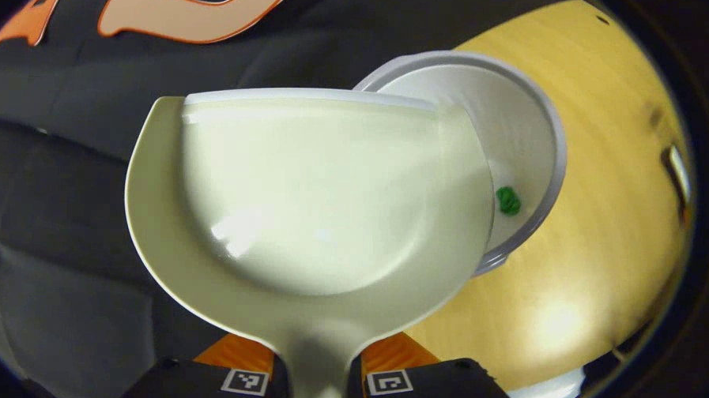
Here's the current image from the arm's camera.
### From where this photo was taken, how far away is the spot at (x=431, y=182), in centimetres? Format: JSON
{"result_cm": 15.2}

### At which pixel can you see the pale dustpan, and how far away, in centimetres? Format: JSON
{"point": [313, 205], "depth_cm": 13.8}

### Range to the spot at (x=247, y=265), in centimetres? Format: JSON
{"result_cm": 12.7}

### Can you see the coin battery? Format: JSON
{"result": false}

